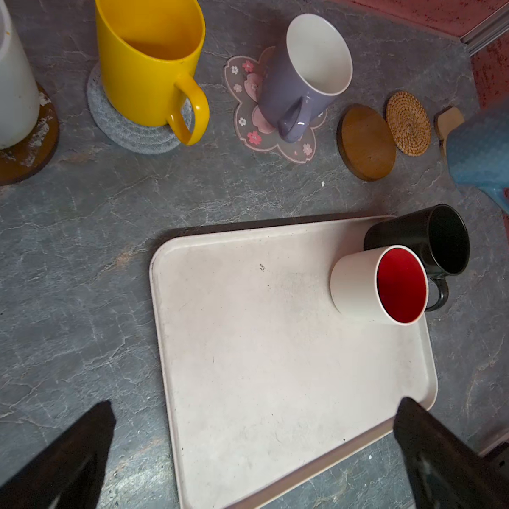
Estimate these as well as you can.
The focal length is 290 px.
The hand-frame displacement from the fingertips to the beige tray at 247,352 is 7 millimeters to the left, 151 millimeters down and 177 millimeters forward.
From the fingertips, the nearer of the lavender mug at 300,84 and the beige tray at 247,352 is the beige tray.
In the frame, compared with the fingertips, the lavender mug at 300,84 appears higher.
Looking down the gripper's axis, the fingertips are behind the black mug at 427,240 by 236 millimeters.
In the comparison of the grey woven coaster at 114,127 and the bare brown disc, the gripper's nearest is the grey woven coaster.
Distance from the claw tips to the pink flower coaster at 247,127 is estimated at 331 millimeters.
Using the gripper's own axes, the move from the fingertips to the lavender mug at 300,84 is 48 millimeters to the right, 100 millimeters up and 276 millimeters forward.
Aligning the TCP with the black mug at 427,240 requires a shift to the right.
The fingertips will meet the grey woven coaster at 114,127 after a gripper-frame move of 141 millimeters to the left, 62 millimeters up and 250 millimeters forward.
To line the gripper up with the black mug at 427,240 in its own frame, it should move 199 millimeters to the right and 48 millimeters down.
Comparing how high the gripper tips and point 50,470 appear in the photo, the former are higher.
